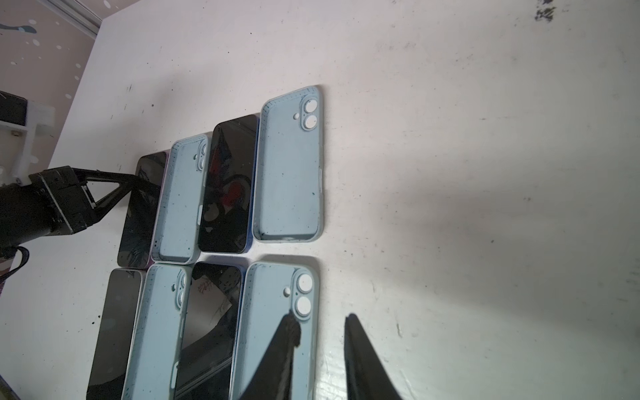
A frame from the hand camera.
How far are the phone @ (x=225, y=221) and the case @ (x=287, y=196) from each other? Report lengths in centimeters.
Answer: I'd say 8 cm.
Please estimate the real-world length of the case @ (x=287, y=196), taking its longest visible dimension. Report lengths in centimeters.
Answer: I'd guess 16 cm.
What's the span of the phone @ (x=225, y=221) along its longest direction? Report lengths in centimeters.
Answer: Looks like 15 cm.
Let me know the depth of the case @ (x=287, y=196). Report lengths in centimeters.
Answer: I'd estimate 23 cm.
